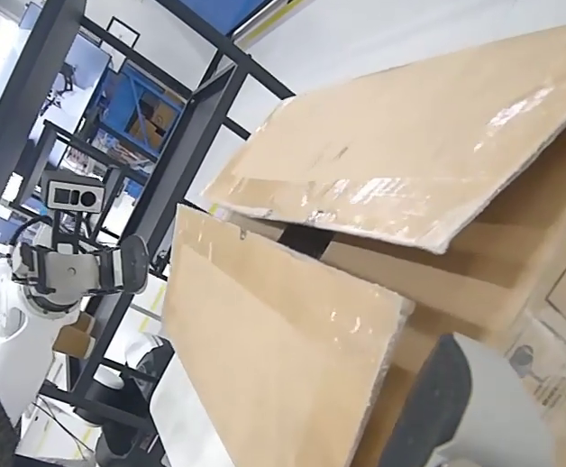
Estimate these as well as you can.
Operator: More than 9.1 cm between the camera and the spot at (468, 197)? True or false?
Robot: true
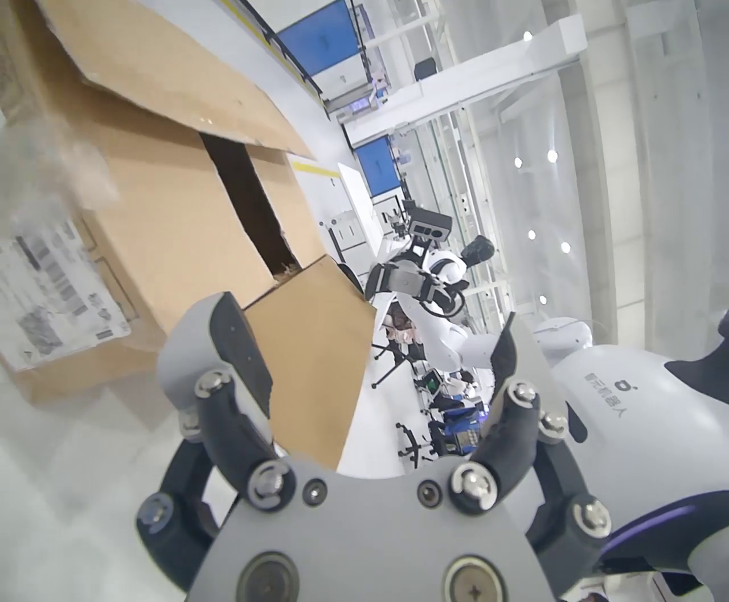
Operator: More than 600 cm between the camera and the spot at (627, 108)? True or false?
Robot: false
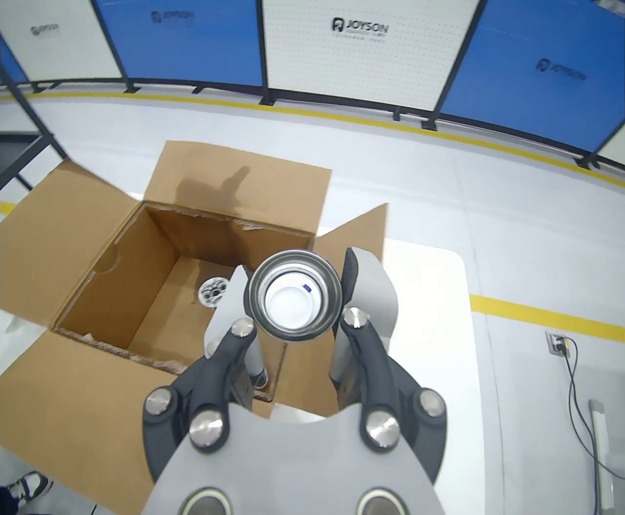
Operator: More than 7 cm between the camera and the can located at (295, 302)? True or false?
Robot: true
